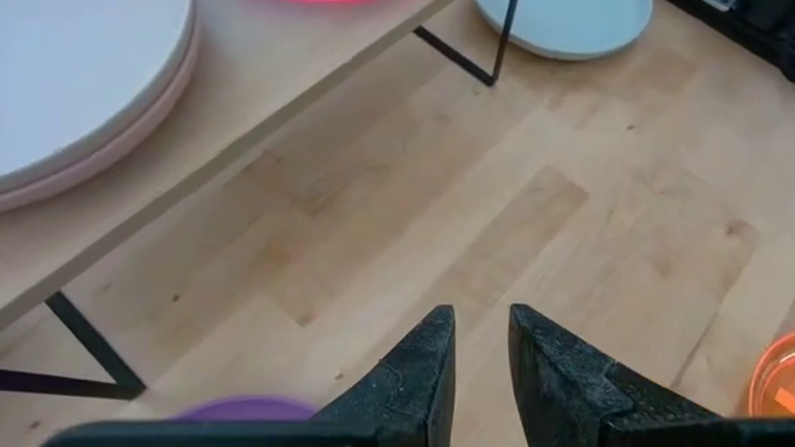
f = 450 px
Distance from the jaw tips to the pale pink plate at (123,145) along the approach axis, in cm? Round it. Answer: Around 10 centimetres to go.
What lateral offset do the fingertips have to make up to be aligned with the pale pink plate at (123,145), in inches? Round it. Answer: Close to 6 inches left.
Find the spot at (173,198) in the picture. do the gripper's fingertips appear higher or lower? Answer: In the picture, the gripper's fingertips appear lower than the spot at (173,198).
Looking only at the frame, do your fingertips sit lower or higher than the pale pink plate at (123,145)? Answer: The fingertips are lower in the frame.
